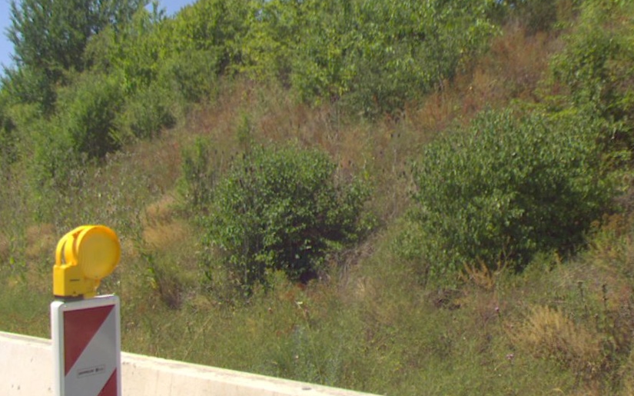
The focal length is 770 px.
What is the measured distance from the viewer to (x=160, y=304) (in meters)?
10.4

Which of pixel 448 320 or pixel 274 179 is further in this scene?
pixel 274 179

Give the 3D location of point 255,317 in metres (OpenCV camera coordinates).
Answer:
(-0.73, 1.37, 8.96)

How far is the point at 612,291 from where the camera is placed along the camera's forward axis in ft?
21.2

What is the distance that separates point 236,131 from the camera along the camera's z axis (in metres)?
17.0

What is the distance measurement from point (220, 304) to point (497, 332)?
14.1 ft

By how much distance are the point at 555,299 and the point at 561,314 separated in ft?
1.65

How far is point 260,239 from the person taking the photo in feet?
34.3

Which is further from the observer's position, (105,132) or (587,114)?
(105,132)

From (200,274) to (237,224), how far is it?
3.21ft

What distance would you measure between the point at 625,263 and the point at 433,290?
1.90 meters

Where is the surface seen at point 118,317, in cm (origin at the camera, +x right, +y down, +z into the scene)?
(-282, 165, 1071)

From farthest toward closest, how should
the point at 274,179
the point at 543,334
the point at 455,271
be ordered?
the point at 274,179
the point at 455,271
the point at 543,334

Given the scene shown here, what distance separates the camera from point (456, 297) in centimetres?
840

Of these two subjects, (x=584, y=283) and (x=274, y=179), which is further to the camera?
(x=274, y=179)

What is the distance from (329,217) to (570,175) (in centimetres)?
341

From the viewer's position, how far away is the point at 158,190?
15471 mm

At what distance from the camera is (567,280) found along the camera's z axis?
7.27 meters

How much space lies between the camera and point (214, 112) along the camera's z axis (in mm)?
21259

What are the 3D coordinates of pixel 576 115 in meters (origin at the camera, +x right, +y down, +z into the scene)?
(3.16, -0.96, 9.58)

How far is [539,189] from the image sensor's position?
8.44 m

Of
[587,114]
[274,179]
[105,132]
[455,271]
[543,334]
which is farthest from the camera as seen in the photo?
[105,132]

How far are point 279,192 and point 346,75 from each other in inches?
204
